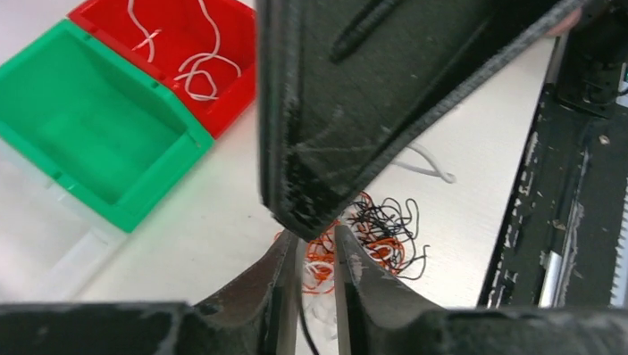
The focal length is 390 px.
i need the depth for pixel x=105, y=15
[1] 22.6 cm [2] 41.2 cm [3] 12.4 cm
[2]
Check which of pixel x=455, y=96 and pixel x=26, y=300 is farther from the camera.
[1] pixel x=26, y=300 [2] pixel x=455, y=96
[1]
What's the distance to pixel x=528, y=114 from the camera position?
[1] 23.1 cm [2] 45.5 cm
[2]
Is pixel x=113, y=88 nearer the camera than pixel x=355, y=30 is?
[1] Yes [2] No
[2]
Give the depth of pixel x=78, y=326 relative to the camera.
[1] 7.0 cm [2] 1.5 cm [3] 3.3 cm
[3]
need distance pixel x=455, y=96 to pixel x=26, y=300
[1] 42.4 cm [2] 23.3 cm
[1]
